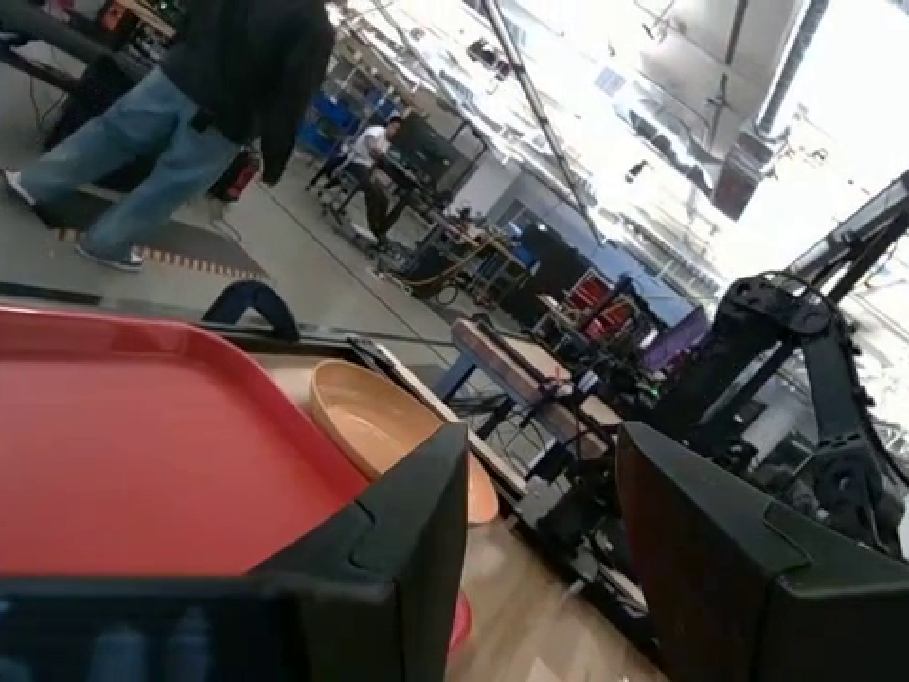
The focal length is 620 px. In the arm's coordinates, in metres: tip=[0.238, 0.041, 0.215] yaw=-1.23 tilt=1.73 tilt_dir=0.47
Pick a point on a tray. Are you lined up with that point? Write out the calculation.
Tray: at (142, 448)
Going straight down, the gripper lands: below the image
Offset right in the image ~ -0.129 m
Offset up in the image ~ 0.282 m
Image right, in the arm's axes = (cos(yaw), sin(yaw)) = (cos(-1.23), sin(-1.23)) = (0.334, -0.942)
Image up, in the arm's axes = (-sin(yaw), cos(yaw)) = (0.942, 0.334)
Move = offset right * image right + offset up * image up = -0.129 * (0.334, -0.942) + 0.282 * (0.942, 0.334) = (0.223, 0.216) m
Goal = tip + move = (0.238, 0.041) + (0.223, 0.216) = (0.461, 0.257) m
Length of the move = sqrt(0.223**2 + 0.216**2) = 0.310 m
Lined up (within 0.02 m)? 0.310 >= 0.02, so no
